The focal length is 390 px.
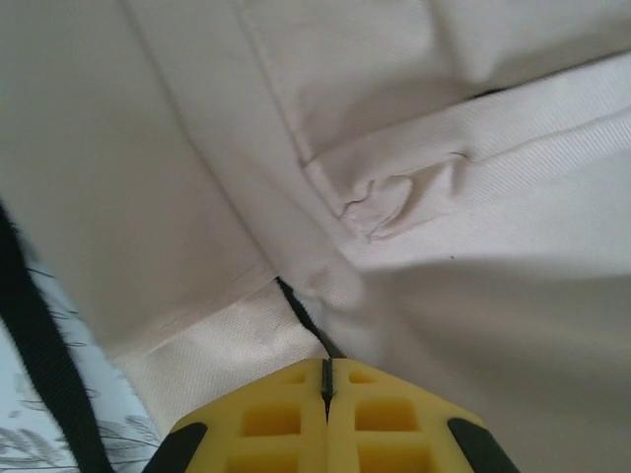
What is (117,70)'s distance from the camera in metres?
0.12

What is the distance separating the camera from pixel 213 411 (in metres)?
0.07

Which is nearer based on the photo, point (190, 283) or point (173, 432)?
point (173, 432)

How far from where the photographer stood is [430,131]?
0.12m

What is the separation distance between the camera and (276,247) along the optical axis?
0.13 metres

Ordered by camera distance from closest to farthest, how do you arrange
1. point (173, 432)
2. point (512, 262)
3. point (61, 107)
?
point (173, 432) < point (61, 107) < point (512, 262)

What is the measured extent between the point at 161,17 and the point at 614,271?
0.19 meters

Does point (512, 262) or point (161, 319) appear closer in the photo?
point (161, 319)

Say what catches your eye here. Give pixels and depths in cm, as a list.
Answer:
- backpack [444, 315]: 14.1 cm
- black strap [39, 366]: 13.4 cm

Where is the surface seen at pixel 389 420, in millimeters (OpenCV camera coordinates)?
(13, 35, 72)

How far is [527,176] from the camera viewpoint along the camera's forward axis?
132 mm

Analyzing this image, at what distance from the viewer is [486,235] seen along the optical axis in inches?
5.59

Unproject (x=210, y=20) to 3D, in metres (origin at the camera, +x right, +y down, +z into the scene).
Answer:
(-0.035, -0.071, 0.124)

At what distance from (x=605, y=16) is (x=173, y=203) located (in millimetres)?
158

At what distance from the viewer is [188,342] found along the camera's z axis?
0.13m

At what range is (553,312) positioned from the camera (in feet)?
0.49

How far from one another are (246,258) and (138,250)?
35 mm
